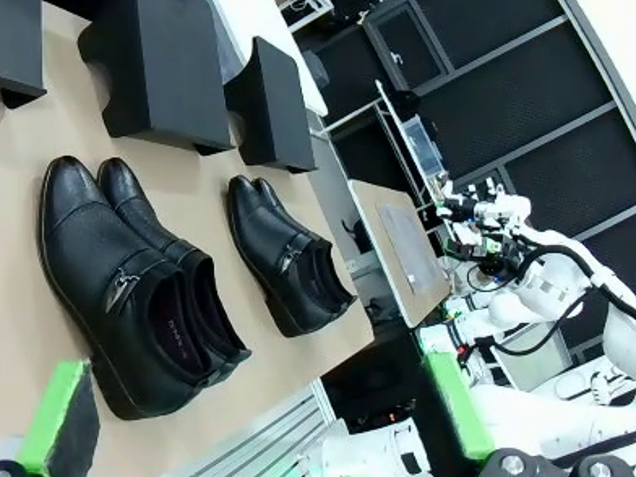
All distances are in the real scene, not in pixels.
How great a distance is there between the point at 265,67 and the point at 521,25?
165.71 inches

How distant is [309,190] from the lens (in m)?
1.325

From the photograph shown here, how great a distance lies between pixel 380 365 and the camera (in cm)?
220.1

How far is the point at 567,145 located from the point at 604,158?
1.110 feet

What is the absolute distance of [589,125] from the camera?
4458 millimetres

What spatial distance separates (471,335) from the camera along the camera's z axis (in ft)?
6.980

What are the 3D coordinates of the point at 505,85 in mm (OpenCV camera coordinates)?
(1596, -1266, 4681)

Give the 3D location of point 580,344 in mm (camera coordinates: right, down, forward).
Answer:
(1979, 807, 4100)

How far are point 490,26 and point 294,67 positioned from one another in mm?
4024

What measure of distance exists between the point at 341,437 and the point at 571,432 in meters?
0.464

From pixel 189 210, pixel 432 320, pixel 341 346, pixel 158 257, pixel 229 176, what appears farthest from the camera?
pixel 432 320

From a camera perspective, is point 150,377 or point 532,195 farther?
point 532,195

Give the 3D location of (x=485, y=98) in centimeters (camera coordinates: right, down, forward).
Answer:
(143.9, -116.8, 476.4)

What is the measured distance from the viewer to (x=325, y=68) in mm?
5240

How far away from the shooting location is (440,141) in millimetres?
4964

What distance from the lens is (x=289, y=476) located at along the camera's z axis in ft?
3.276

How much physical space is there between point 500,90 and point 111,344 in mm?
4752

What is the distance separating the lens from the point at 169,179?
785mm

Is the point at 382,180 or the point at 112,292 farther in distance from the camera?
the point at 382,180

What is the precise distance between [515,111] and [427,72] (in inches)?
32.77

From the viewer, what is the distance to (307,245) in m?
0.894

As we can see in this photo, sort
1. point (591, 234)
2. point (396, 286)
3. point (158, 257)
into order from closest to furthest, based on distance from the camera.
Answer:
1. point (158, 257)
2. point (396, 286)
3. point (591, 234)
